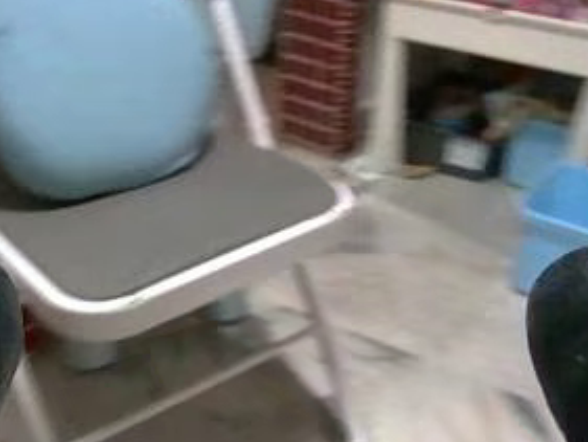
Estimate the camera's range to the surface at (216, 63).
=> approximately 42.5 in
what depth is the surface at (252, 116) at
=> approximately 45.0 in
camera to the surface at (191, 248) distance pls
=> approximately 35.0 in
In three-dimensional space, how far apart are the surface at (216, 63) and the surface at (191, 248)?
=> approximately 11.7 in
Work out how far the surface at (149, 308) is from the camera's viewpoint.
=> approximately 32.5 in
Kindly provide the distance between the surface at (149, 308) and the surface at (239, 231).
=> approximately 5.7 in
